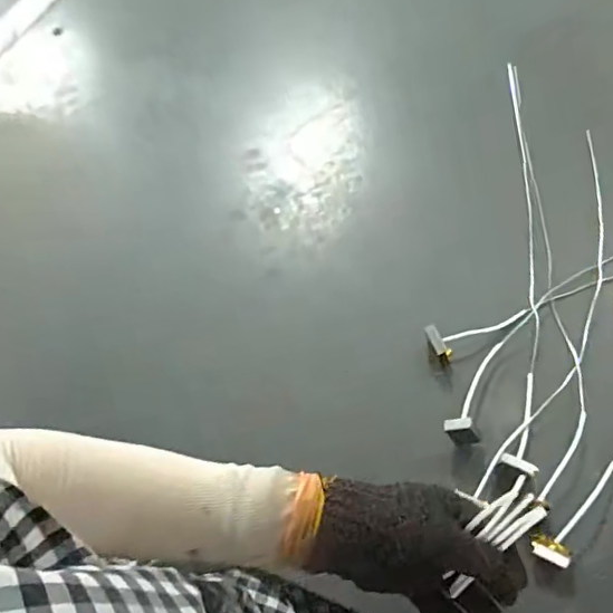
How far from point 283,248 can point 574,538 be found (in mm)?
418

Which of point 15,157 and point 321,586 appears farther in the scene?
point 15,157

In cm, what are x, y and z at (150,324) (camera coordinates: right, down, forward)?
(-15.4, 2.6, 70.1)

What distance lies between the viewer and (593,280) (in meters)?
0.632

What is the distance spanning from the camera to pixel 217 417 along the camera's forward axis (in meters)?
0.655

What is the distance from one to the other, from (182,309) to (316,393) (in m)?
0.171

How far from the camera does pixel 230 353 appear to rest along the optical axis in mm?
685

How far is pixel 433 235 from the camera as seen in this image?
2.183ft

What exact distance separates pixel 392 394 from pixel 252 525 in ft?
0.854

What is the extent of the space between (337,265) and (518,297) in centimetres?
19.4

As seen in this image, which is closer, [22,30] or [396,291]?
[396,291]

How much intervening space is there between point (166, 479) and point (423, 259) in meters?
0.368

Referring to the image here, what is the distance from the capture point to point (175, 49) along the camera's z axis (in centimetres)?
106.5

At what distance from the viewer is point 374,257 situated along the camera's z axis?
681 mm

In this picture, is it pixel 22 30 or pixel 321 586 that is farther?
pixel 22 30

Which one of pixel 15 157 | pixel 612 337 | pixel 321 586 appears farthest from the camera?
pixel 15 157

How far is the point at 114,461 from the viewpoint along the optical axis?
411mm

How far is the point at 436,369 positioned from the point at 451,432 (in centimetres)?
9.1

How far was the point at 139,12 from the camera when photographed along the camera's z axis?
3.332ft

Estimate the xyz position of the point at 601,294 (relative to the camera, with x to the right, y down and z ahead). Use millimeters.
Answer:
(315, -13, 637)

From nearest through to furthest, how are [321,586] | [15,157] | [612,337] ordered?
1. [321,586]
2. [612,337]
3. [15,157]

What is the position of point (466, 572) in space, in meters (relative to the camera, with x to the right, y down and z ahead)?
(0.112, 0.187, 0.405)

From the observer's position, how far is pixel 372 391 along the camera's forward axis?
631mm
